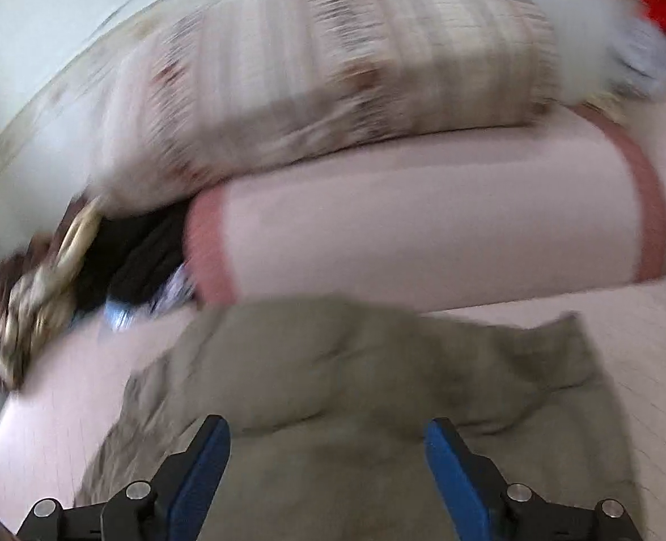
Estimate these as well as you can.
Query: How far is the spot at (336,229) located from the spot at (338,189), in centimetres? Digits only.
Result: 5.7
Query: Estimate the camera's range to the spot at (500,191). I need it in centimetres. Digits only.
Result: 42.5
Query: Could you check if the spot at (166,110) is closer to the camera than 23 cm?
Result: No
